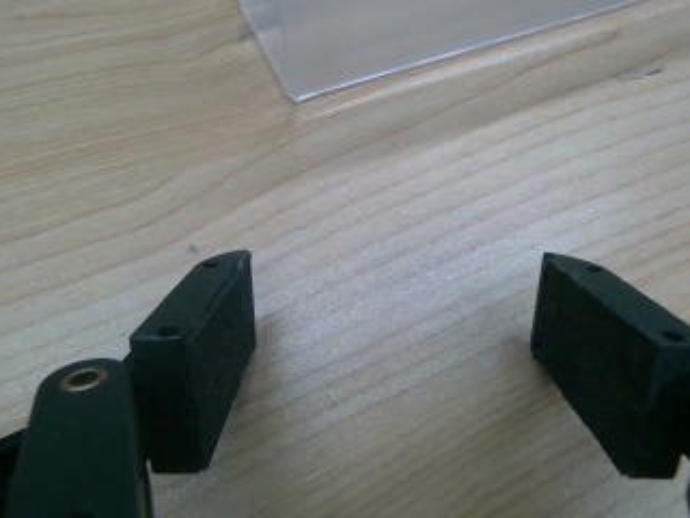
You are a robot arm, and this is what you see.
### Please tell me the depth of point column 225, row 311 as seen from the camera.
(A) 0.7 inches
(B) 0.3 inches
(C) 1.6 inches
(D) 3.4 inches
D

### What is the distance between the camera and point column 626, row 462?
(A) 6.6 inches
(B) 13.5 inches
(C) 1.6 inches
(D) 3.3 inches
D

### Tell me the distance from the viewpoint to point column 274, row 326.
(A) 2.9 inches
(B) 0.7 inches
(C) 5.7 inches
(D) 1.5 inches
C

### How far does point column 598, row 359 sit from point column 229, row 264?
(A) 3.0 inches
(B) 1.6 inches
A

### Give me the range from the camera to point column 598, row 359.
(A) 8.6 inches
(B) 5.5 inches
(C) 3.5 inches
C

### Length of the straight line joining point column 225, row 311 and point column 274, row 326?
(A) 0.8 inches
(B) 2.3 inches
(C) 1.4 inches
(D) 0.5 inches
B

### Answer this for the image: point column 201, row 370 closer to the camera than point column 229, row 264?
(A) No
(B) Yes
B

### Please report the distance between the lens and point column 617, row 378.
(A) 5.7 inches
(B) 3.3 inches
B

